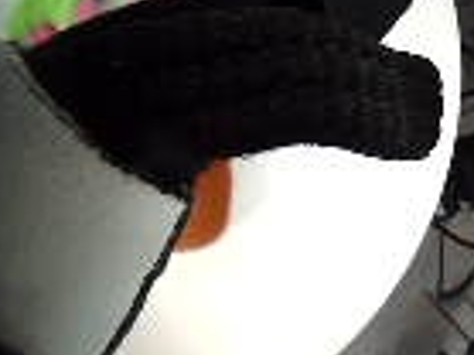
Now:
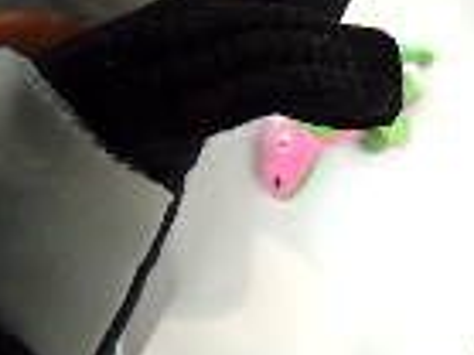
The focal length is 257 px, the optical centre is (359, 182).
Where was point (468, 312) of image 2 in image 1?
[317, 272]
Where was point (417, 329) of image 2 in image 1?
[223, 308]
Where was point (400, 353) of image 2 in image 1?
[210, 342]
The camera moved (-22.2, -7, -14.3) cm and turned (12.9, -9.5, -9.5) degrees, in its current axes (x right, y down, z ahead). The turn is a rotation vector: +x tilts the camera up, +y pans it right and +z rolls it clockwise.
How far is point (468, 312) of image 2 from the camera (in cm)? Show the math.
Same point in image 1: (317, 272)
Lens distortion: too large to triangulate
Estimated depth ≈ 41.2 cm
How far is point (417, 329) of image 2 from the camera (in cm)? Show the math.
Same point in image 1: (223, 308)
Lens distortion: too large to triangulate
Estimated depth ≈ 36.9 cm
